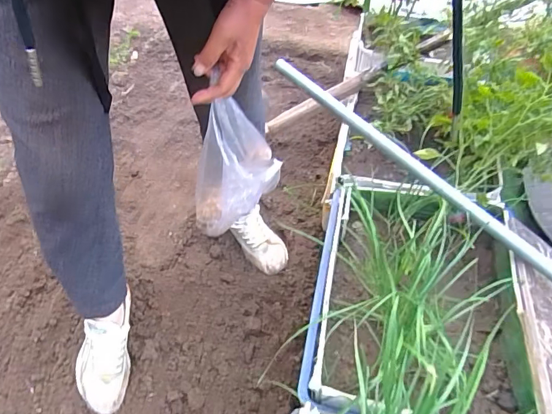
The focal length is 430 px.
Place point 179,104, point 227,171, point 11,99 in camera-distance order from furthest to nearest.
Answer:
point 179,104
point 227,171
point 11,99

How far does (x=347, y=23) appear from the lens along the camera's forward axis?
1.886 m

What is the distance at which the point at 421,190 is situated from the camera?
88.8cm

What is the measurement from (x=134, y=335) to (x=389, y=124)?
2.478 feet

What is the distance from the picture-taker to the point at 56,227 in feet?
1.974

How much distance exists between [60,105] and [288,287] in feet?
2.204

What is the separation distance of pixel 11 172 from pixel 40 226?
0.793 m

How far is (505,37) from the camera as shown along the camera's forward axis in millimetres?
948

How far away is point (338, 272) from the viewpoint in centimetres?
87.6

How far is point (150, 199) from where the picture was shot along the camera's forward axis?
1.216 metres

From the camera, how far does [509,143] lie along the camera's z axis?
85.4 centimetres

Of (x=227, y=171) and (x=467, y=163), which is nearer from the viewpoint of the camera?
(x=227, y=171)

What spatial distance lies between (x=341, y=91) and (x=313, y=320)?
65.0 centimetres

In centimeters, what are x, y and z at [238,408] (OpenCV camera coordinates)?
(-7.9, 39.3, 86.0)

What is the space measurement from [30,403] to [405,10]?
1.367 meters

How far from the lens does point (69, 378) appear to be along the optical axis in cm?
85.4

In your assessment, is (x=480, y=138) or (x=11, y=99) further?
(x=480, y=138)

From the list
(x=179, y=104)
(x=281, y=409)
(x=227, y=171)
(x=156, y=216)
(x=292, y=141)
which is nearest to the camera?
(x=227, y=171)

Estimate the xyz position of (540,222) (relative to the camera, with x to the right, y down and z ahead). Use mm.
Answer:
(606, 33, 1096)

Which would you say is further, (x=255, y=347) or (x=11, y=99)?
(x=255, y=347)

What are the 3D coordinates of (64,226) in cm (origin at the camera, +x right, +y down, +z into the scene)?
(-31.4, 2.9, 60.3)

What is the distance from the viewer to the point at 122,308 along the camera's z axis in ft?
2.801

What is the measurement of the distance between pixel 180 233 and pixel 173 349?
31.4cm
